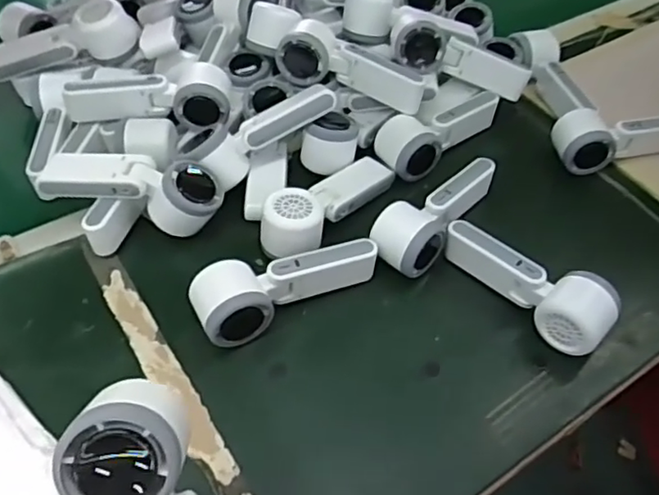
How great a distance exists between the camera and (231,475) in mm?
462

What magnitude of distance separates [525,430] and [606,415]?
0.853 meters

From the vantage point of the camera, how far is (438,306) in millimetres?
564

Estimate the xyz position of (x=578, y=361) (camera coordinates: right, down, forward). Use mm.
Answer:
(218, 100, 519)

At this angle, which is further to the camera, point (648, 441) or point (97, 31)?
point (648, 441)

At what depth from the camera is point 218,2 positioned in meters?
0.744

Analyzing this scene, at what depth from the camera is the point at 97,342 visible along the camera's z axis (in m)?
0.533

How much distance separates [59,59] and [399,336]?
0.502 m

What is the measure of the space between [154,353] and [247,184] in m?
0.194

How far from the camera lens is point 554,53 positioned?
75.2 cm

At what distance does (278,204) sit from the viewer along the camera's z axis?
22.29 inches

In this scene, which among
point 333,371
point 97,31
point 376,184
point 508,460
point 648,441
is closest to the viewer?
point 508,460

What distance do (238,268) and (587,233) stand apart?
13.81 inches

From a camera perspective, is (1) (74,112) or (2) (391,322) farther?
(1) (74,112)

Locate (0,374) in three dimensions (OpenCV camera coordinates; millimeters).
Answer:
(-258, 100, 496)

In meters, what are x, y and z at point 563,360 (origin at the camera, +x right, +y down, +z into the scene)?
(0.205, 0.099, 0.521)

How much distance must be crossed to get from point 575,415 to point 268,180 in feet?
1.193

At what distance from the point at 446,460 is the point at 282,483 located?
0.127 metres

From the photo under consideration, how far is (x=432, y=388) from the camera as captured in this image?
50.9 cm

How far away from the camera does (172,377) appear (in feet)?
1.688

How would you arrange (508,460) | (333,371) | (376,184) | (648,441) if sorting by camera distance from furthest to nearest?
(648,441)
(376,184)
(333,371)
(508,460)

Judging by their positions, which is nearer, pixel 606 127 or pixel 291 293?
pixel 291 293

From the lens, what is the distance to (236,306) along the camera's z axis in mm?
502
